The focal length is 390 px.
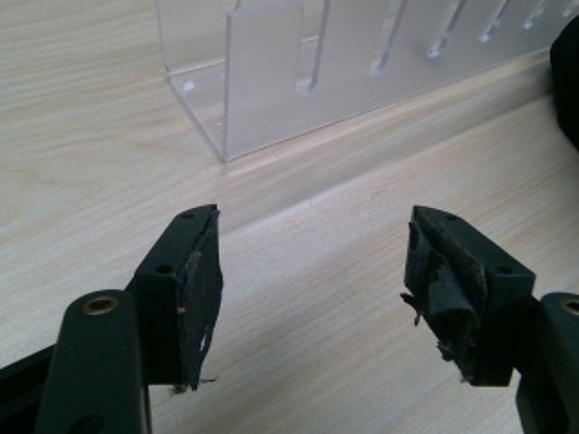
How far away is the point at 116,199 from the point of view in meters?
0.154

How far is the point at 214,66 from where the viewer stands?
8.07 inches

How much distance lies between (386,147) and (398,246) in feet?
0.186

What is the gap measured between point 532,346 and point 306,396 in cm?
7.5

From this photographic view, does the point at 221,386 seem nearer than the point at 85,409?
No

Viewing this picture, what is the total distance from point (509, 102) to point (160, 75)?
0.200 metres

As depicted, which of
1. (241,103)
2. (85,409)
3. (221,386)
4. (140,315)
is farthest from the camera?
(241,103)

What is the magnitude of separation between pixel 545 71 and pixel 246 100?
222 mm

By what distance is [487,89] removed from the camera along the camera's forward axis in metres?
0.237

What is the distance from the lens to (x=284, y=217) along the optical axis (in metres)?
0.163

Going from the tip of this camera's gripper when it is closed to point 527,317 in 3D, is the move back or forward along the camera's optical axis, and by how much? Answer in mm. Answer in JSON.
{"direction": "back", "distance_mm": 40}

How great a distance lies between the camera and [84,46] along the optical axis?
203 millimetres

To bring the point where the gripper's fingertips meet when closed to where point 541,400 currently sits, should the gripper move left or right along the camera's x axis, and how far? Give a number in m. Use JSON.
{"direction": "right", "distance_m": 0.035}

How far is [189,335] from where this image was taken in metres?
0.073

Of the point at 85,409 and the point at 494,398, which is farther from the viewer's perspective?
the point at 494,398

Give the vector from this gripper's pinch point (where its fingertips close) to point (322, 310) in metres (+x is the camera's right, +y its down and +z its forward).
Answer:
(0.004, 0.027, 0.030)

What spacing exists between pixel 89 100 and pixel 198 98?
5.1cm

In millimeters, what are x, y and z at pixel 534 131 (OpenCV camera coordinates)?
(139, -49, 223)

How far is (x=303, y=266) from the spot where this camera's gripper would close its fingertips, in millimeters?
41

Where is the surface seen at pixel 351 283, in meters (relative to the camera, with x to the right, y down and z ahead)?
(0.024, 0.025, 0.151)

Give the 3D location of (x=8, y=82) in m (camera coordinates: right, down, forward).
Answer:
(-0.133, -0.064, 0.180)

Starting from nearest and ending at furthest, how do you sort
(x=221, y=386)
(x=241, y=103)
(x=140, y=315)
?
(x=140, y=315)
(x=221, y=386)
(x=241, y=103)

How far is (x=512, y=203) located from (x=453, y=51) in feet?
0.268

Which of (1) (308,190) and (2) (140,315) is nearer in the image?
(2) (140,315)

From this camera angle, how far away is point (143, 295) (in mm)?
70

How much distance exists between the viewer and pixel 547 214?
0.189 metres

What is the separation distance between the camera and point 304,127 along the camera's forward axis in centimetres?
18.4
